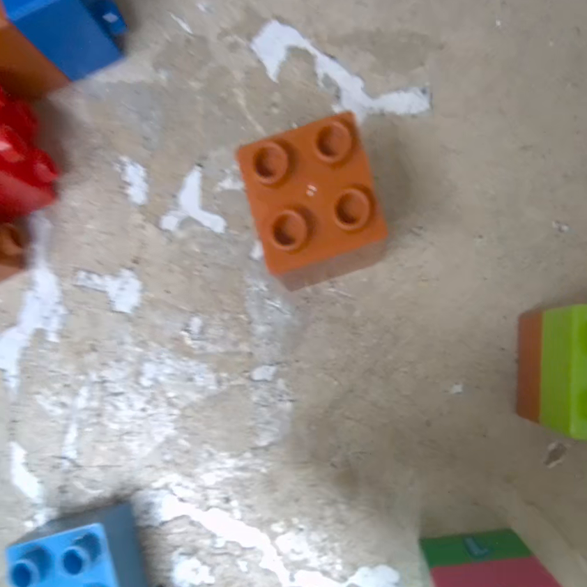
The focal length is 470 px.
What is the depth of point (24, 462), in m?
0.162
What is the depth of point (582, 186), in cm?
15.4
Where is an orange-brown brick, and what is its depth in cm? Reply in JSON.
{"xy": [321, 225], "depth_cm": 11.8}
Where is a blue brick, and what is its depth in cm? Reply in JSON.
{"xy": [74, 565], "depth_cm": 14.3}
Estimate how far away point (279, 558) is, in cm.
16.0
